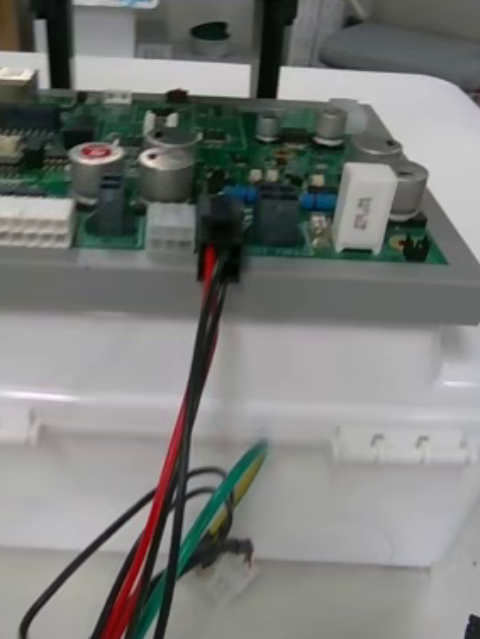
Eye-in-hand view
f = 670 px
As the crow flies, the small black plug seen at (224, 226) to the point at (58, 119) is 4.7 inches.
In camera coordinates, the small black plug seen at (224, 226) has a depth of 7.6 inches.
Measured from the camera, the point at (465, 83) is 77.7 inches away.
